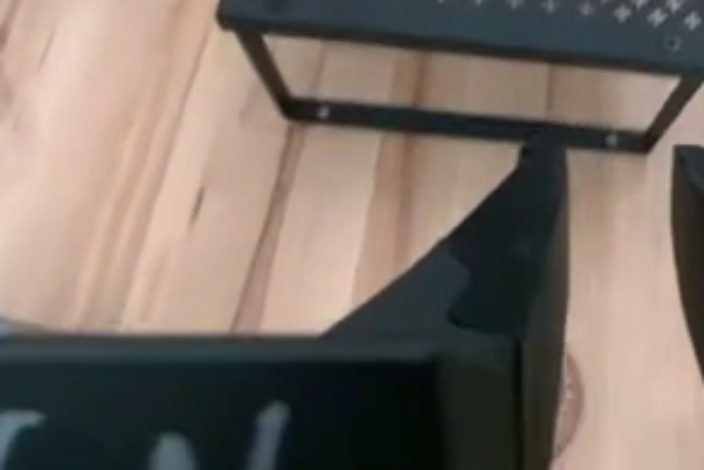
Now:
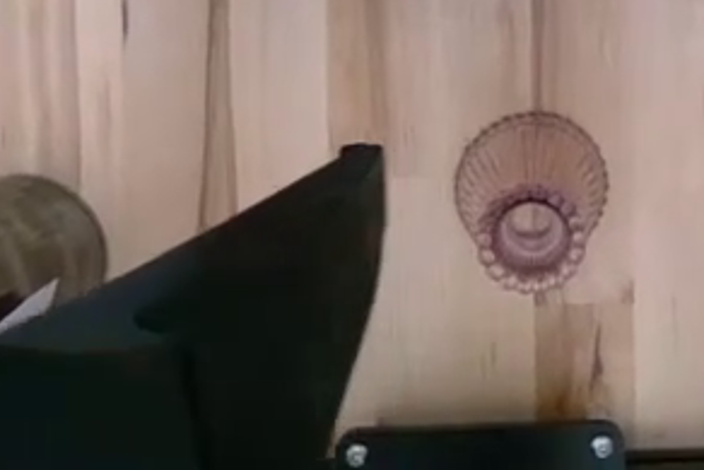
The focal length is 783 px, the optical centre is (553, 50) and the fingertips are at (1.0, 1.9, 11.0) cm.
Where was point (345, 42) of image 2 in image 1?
[376, 252]
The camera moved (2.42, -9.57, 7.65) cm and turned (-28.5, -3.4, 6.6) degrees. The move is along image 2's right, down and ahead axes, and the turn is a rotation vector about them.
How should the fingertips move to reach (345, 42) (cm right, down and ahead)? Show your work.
Same point in image 1: (376, 252)
Lens distortion: small
With the camera's turn undone = (376, 252) rotated by (28.5, 3.4, -6.6) degrees = (427, -129)
Shift in y = -129 - 42 = -171 px
Pixels from centre = -129 - 50 = -179 px
Depth = (focal length * move down - pixels from centre * move ahead) / shift = (783 * (-9.57) - (-179) * 7.65) / (-171) = (-7493.31 - (-1369.35)) / (-171) = -6123.96 / (-171) = 35.8 cm
Right of the camera = (x - centre x) * depth / focal length = (345 - 553) * 35.8 / 783 = -9.5 cm
Down from the camera = (y - centre y) * depth / focal length = (42 - 50) * 35.8 / 783 = -0.4 cm
From the fingertips = (right, down, depth) - fingertips = (-9.5, -0.4, 35.8) - (1.0, 1.9, 11.0) = (-10.5, -2.3, 24.8) cm
Is that point where the fingertips would close? no
